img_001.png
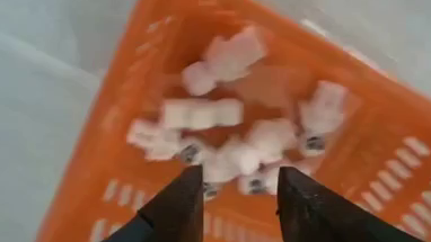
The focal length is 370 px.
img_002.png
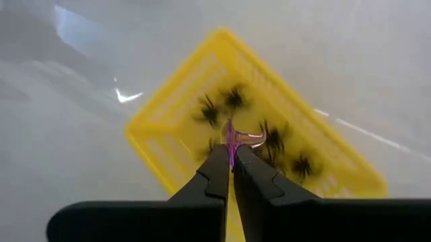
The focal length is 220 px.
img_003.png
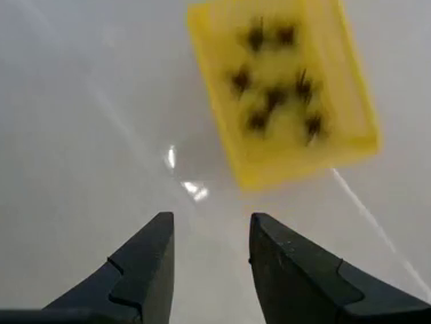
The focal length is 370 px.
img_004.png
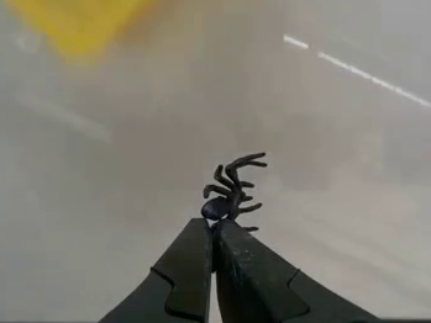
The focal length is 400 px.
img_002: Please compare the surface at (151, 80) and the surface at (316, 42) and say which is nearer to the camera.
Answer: the surface at (316, 42)
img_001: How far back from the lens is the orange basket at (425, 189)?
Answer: around 16.4cm
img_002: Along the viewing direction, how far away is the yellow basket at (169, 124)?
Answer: around 20.8cm
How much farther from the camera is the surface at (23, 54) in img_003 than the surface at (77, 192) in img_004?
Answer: 16.1cm
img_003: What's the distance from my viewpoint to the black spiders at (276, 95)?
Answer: around 34.1cm
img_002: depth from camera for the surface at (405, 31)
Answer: around 17.6cm
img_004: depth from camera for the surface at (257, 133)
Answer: around 18.5cm
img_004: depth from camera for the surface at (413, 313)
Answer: around 20.0cm
